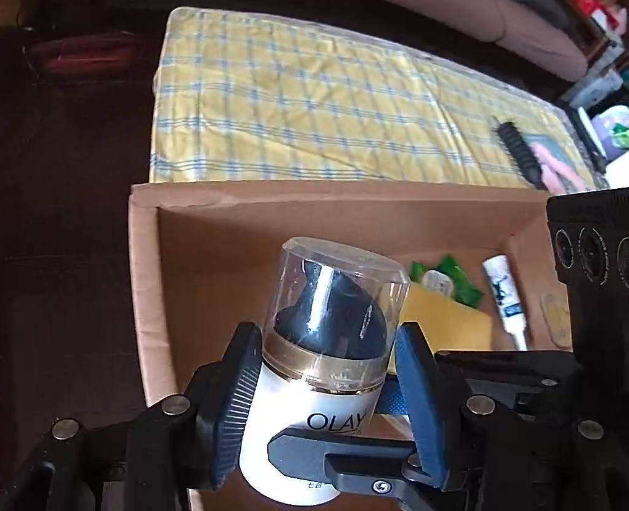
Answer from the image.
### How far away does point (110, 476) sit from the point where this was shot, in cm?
Maybe 6.5 cm.

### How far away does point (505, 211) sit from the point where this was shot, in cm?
Maybe 30.3 cm.

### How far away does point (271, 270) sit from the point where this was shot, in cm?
Maybe 27.8 cm.

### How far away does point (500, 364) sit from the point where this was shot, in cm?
Maybe 15.4 cm.

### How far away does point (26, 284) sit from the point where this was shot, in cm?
Maybe 54.5 cm.

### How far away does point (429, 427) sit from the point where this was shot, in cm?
Maybe 7.8 cm.

